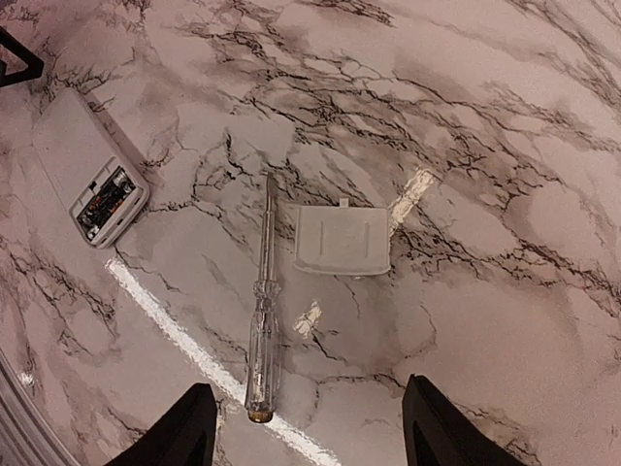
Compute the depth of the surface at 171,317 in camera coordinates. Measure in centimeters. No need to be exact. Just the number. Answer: 17
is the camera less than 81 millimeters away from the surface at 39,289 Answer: No.
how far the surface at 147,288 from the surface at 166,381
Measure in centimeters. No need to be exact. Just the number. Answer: 6
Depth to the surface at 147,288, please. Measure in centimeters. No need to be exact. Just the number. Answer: 18
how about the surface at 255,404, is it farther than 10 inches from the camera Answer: No.
